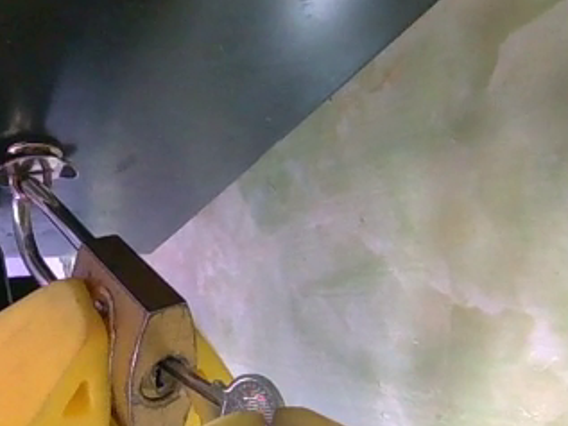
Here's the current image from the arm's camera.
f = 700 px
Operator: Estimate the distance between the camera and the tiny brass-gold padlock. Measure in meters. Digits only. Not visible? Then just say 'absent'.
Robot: 0.109
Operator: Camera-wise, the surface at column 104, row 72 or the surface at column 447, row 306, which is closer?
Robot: surface at column 104, row 72
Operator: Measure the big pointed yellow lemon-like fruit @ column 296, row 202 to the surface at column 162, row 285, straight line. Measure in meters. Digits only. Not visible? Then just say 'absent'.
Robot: absent
